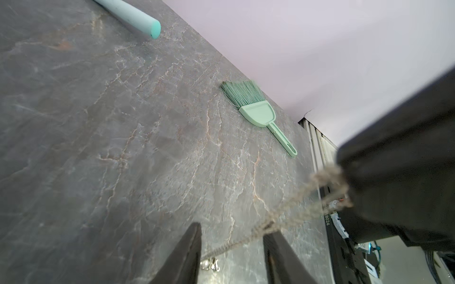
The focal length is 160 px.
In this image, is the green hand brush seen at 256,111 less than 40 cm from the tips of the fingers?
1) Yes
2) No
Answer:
1
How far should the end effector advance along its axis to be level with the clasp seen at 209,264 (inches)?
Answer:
0.5 in
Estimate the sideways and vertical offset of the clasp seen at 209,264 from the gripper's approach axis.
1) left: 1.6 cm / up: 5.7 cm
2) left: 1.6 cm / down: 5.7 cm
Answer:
2
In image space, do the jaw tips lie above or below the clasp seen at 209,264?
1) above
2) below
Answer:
1
